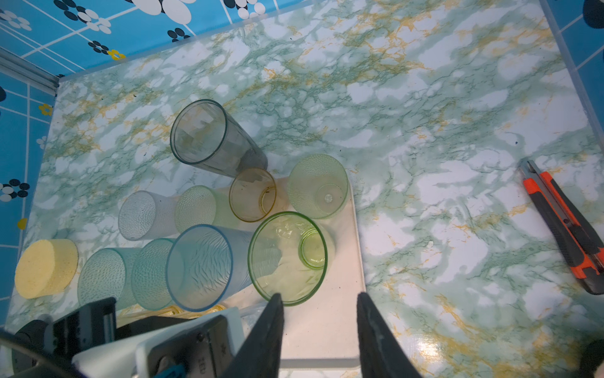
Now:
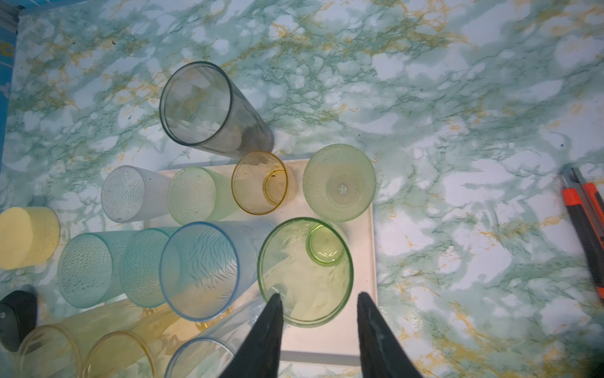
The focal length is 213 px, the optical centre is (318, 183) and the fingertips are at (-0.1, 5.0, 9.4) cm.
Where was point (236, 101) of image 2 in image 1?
[231, 127]
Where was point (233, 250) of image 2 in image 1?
[228, 248]
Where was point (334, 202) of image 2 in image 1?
[322, 210]
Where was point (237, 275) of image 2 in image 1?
[231, 272]
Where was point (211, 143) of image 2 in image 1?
[211, 161]
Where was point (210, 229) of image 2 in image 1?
[211, 234]
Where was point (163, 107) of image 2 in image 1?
[173, 136]
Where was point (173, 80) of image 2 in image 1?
[181, 116]
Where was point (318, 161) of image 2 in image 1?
[300, 170]
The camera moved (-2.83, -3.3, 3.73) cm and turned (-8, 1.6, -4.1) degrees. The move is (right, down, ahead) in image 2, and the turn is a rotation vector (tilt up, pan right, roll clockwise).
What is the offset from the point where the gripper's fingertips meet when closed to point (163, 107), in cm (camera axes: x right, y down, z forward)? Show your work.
In image 1: (173, 136)
Lens distortion: small
Corrected for the turn = (173, 136) rotated by (8, -1.6, 4.1) degrees = (162, 91)
Parallax in y = 91 - 107 = -16 px
Pixels from centre = 91 - 183 = -92 px
Depth = (focal length · move down - pixels from centre · move ahead) / parallax = (213 · (-3.3) - (-92) · 3.73) / (-16) = (-702.9 - (-343.16)) / (-16) = -359.74 / (-16) = 22.5 cm
Right of the camera ≈ -16.6 cm
Down from the camera ≈ -7.6 cm
Offset = (right, down, depth) - fingertips = (-16.6, -7.6, 22.5) - (-0.1, 5.0, 9.4) = (-16.5, -12.6, 13.1) cm
Between the fingers? no
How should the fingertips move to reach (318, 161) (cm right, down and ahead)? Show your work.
In image 1: (300, 170)
Lens distortion: small
Corrected for the turn = (300, 170) rotated by (8, -1.6, 4.1) degrees = (296, 138)
Parallax in y = 138 - 161 = -23 px
Pixels from centre = 138 - 183 = -45 px
Depth = (focal length · move down - pixels from centre · move ahead) / parallax = (213 · (-3.3) - (-45) · 3.73) / (-23) = (-702.9 - (-167.85)) / (-23) = -535.05 / (-23) = 23.3 cm
Right of the camera ≈ 0.0 cm
Down from the camera ≈ -2.2 cm
Offset = (right, down, depth) - fingertips = (0.0, -2.2, 23.3) - (-0.1, 5.0, 9.4) = (0.1, -7.2, 13.9) cm
Between the fingers? no
